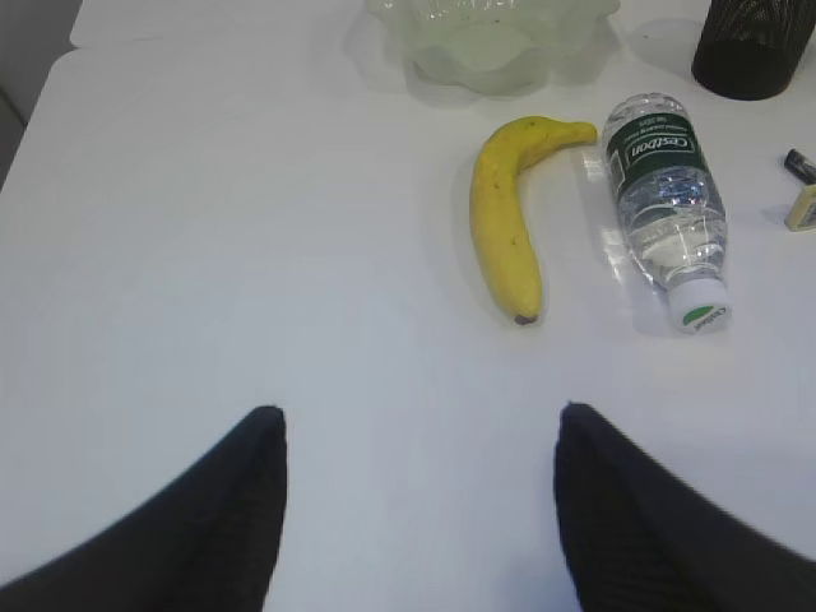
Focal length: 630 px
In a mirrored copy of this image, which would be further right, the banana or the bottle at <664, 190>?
The banana
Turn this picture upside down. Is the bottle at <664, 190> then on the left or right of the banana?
Left
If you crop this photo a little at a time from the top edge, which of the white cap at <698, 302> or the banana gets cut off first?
The banana
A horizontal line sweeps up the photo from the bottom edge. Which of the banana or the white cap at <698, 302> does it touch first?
The white cap
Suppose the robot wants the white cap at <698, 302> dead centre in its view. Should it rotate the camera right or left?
Right
